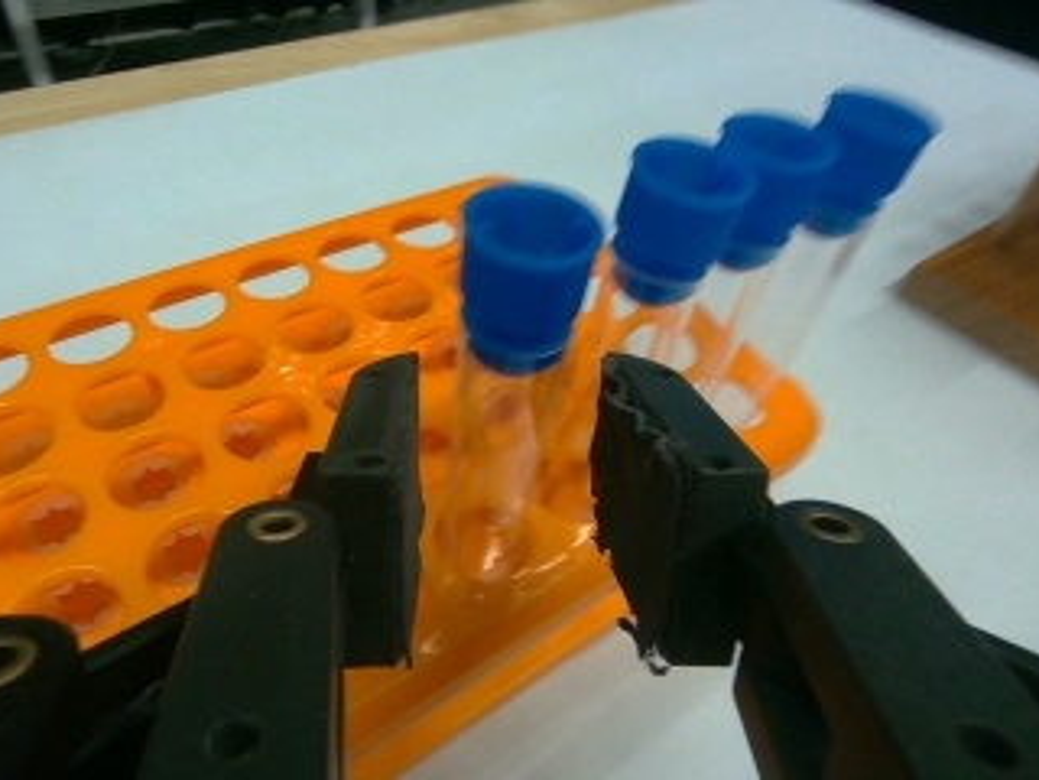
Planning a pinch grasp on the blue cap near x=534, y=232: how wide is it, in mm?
13 millimetres
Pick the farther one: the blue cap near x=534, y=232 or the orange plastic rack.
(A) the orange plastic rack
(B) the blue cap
(A) the orange plastic rack
